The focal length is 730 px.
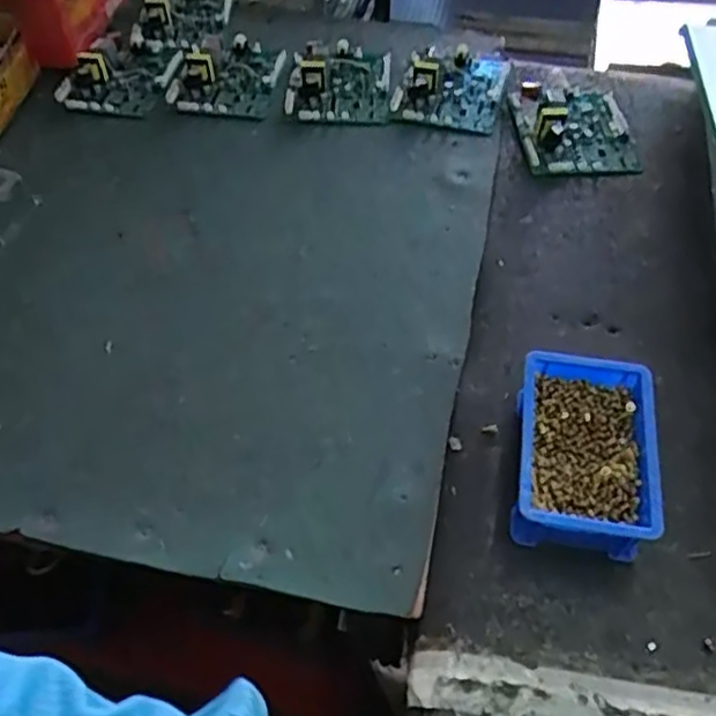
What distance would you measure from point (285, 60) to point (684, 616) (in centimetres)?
75.8

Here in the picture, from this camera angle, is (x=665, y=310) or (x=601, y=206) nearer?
(x=665, y=310)

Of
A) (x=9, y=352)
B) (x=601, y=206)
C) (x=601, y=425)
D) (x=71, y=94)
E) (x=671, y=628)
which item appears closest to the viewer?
(x=671, y=628)

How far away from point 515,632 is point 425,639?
64 millimetres

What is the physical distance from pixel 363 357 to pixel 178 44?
0.51 m

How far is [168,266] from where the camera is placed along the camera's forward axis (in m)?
0.72

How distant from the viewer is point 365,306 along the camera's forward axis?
2.327 ft

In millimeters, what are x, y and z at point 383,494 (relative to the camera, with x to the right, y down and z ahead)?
(20, 108, 574)

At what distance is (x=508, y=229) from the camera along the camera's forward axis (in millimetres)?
766

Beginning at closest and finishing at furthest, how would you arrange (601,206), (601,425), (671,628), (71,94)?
(671,628)
(601,425)
(601,206)
(71,94)

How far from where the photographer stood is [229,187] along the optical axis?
2.631 ft

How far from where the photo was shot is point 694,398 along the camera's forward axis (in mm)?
644

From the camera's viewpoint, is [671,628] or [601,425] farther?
[601,425]

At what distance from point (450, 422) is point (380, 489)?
9.0 centimetres

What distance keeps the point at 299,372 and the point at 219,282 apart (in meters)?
0.13

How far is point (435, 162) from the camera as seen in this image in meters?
0.83

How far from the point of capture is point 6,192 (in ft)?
2.55

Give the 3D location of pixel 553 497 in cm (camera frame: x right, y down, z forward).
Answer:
(14.5, 10.3, 54.0)

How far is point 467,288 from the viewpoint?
714mm

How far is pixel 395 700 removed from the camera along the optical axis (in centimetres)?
49.9

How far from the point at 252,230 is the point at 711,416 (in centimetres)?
46.8

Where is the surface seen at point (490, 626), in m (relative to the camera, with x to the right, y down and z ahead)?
(0.094, 0.191, 0.517)

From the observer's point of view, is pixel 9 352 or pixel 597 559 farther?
pixel 9 352
